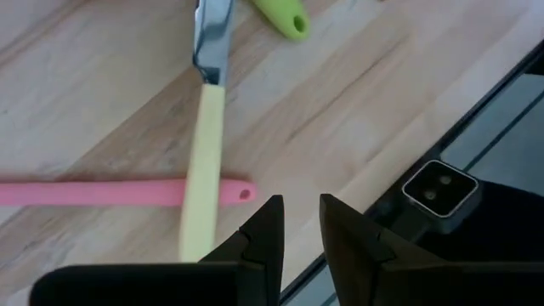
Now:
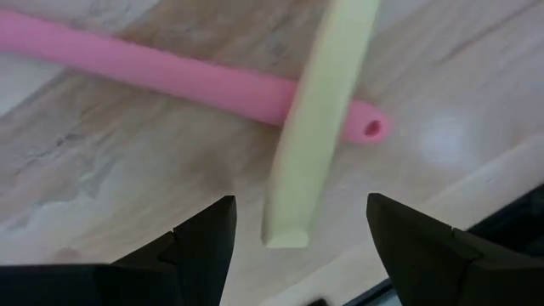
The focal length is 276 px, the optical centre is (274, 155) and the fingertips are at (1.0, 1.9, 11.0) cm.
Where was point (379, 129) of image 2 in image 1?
[249, 194]
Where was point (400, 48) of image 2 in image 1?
[253, 143]
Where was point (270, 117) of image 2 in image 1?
[173, 203]
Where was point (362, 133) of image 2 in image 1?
[238, 198]
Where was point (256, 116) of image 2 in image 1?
[164, 204]
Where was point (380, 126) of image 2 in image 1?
[249, 192]
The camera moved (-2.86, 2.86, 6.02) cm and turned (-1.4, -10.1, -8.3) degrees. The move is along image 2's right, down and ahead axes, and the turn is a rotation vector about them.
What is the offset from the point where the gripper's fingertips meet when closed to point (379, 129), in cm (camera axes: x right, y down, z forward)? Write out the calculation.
In image 1: (249, 194)
Lens distortion: small
Corrected for the turn = (249, 194) rotated by (1.4, 10.1, 8.3) degrees = (293, 187)
Shift in x = 293 - 379 = -86 px
Pixels from centre = 293 - 274 = 19 px
Depth = (focal length · move right - pixels from centre · move ahead) / shift = (276 · (-2.86) - 19 · 6.02) / (-86) = (-789.36 - 114.38) / (-86) = -903.74 / (-86) = 10.5 cm
Right of the camera = (x - centre x) · depth / focal length = (379 - 274) · 10.5 / 276 = 4.0 cm
Down from the camera = (y - centre y) · depth / focal length = (129 - 155) · 10.5 / 276 = -1.0 cm
Offset = (right, down, depth) - fingertips = (4.0, -1.0, 10.5) - (1.0, 1.9, 11.0) = (3.0, -2.9, -0.5) cm
Between the fingers? no
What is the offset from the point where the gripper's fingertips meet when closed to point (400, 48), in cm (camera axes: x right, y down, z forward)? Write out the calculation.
In image 1: (253, 143)
Lens distortion: small
Corrected for the turn = (253, 143) rotated by (1.4, 10.1, 8.3) degrees = (304, 137)
Shift in x = 304 - 400 = -96 px
Pixels from centre = 304 - 274 = 30 px
Depth = (focal length · move right - pixels from centre · move ahead) / shift = (276 · (-2.86) - 30 · 6.02) / (-96) = (-789.36 - 180.6) / (-96) = -969.96 / (-96) = 10.1 cm
Right of the camera = (x - centre x) · depth / focal length = (400 - 274) · 10.1 / 276 = 4.6 cm
Down from the camera = (y - centre y) · depth / focal length = (48 - 155) · 10.1 / 276 = -3.9 cm
Offset = (right, down, depth) - fingertips = (4.6, -3.9, 10.1) - (1.0, 1.9, 11.0) = (3.6, -5.8, -0.9) cm
Between the fingers? no
